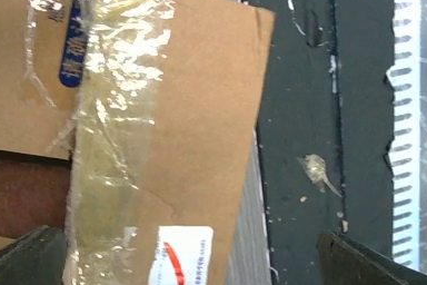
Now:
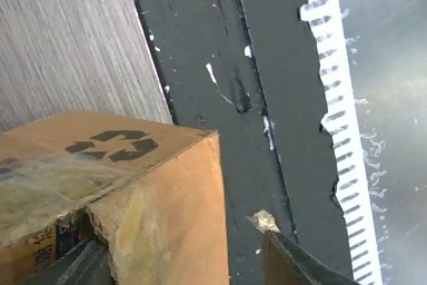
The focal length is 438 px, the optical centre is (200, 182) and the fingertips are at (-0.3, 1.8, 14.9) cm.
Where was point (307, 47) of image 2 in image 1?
out of view
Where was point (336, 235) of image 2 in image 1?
[382, 198]
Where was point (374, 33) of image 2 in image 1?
out of view
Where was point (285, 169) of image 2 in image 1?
[344, 115]
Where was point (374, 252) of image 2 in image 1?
[416, 227]
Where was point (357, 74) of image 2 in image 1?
out of view
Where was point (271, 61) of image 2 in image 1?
out of view
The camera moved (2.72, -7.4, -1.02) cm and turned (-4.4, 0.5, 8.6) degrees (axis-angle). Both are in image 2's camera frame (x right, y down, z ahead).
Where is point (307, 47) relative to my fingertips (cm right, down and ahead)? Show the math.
In image 1: out of view, so can't triangulate
Depth by eye ≈ 28.2 cm
Right of the camera ≈ 7.0 cm
Down from the camera ≈ -8.8 cm
From the fingertips = (right, down, depth) - fingertips = (7.0, -8.8, 28.2) - (-0.3, 1.8, 14.9) = (7.3, -10.6, 13.3) cm
Between the fingers? no
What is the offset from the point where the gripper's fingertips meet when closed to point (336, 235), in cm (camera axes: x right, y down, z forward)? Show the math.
In image 1: (382, 198)
Lens distortion: small
Corrected for the turn = (382, 198) rotated by (4.4, -0.5, -8.6) degrees = (376, 137)
Parallax in y = 137 - 235 = -98 px
Pixels from centre = 137 - 182 = -45 px
Depth = (focal length × move down - pixels from centre × move ahead) / parallax = (438 × (-7.4) - (-45) × (-1.02)) / (-98) = (-3241.2 - 45.9) / (-98) = -3287.1 / (-98) = 33.5 cm
Right of the camera = (x - centre x) × depth / focal length = (336 - 200) × 33.5 / 438 = 10.4 cm
Down from the camera = (y - centre y) × depth / focal length = (235 - 182) × 33.5 / 438 = 4.1 cm
From the fingertips = (right, down, depth) - fingertips = (10.4, 4.1, 33.5) - (-0.3, 1.8, 14.9) = (10.7, 2.3, 18.6) cm
Between the fingers? no
